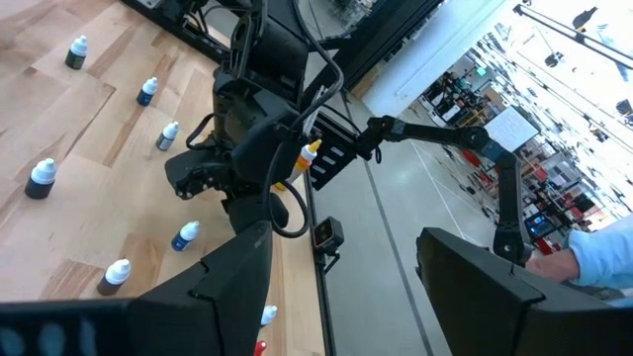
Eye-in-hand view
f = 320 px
**If the photo is rotated 90 degrees clockwise, which ends up farther left: the white cap near (117,273) or the white-capped bottle near (170,132)?**
the white cap

**Would the white cap near (117,273) survive a crop that discards everything to the right of the gripper?**
yes

**To tap the white-capped bottle near (170,132) on the edge nearest to the gripper, which edge should the gripper aim for, right or left as seen by the camera?**
right

